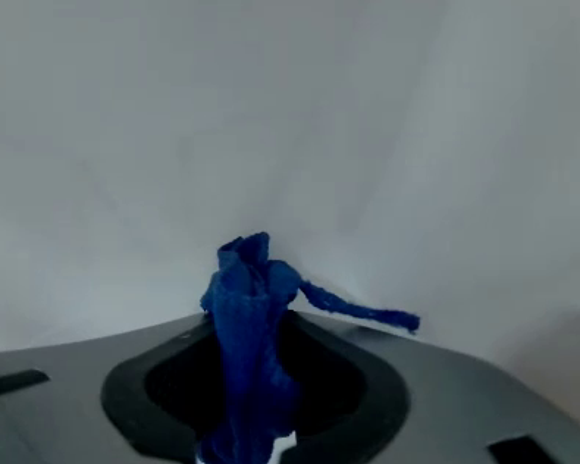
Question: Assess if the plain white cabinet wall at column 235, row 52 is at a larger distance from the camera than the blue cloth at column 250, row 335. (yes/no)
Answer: yes

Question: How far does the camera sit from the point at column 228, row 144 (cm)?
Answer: 13.6

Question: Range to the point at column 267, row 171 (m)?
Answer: 0.141

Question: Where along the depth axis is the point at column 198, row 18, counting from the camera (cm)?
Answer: 11.3

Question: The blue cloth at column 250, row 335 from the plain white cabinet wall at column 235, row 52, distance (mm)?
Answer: 174

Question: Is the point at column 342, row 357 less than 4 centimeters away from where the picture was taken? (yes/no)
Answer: no

